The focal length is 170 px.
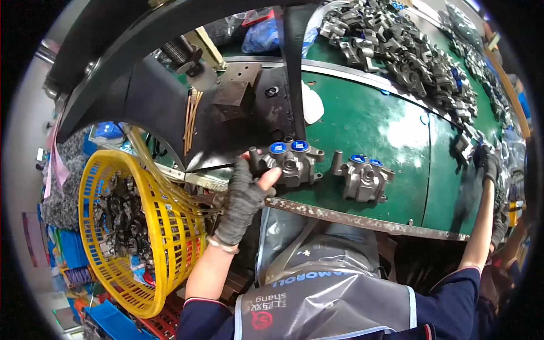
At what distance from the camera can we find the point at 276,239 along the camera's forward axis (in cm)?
44.2

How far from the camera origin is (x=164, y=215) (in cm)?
33.7

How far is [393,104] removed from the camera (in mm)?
288

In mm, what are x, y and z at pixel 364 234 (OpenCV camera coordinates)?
(268, 169, 434)

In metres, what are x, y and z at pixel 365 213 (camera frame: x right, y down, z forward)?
(0.169, 0.067, 0.279)

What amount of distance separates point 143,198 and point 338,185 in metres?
0.380

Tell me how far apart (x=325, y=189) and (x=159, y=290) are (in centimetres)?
39.6

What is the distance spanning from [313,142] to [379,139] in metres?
0.134

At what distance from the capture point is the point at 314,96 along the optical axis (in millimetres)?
269

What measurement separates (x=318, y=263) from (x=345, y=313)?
0.494ft

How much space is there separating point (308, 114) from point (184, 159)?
25.7cm

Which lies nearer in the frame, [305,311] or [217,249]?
[305,311]

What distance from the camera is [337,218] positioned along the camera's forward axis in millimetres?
283

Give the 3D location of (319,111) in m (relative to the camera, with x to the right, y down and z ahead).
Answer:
(0.086, -0.119, 0.297)

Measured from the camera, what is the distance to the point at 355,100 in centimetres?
30.1

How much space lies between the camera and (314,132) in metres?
0.310

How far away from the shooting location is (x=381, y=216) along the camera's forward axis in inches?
10.67

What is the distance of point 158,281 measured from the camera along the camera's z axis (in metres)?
0.250

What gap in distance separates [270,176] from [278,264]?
0.734 ft
